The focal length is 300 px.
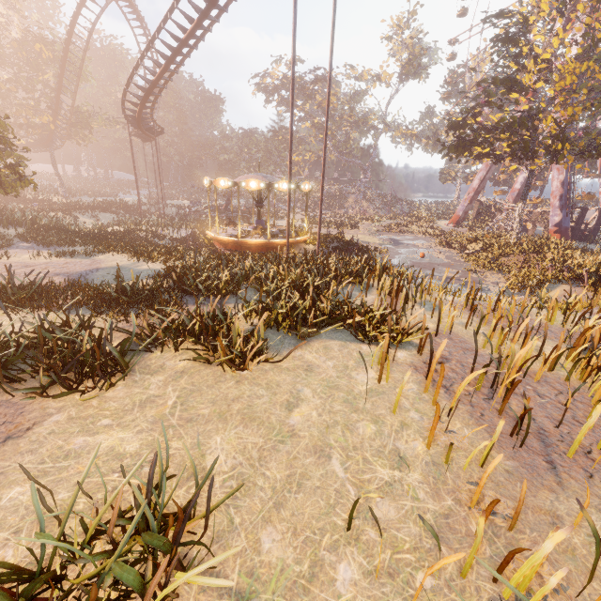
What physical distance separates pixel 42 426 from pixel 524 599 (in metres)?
6.44

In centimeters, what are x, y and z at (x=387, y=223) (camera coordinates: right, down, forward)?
(1274, -1136, 4406)

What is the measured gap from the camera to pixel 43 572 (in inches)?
115

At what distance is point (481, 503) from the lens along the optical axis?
4.01m

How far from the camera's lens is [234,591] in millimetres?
2996

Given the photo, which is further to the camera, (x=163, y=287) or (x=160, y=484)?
(x=163, y=287)

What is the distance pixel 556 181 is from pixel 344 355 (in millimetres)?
38134

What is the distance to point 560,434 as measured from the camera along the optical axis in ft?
17.7

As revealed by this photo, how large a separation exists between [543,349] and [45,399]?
11517 mm

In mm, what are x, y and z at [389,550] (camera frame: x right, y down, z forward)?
(1018, 2871, 3447)

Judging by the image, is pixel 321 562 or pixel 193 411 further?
pixel 193 411

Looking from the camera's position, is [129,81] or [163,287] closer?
[163,287]

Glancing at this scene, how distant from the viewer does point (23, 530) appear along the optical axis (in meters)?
3.37

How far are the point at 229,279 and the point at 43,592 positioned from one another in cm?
915

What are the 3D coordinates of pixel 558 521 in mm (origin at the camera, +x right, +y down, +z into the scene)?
(3349, 2873, 3904)

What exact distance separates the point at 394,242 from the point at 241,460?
1219 inches

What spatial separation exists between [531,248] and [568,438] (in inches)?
951

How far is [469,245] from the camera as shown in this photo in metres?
29.1

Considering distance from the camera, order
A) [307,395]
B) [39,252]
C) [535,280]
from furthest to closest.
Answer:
1. [535,280]
2. [39,252]
3. [307,395]

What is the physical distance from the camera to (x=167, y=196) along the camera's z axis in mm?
61531

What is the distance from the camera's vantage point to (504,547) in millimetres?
3561

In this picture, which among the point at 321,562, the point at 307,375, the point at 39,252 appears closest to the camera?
the point at 321,562

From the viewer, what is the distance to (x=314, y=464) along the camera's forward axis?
14.6 ft
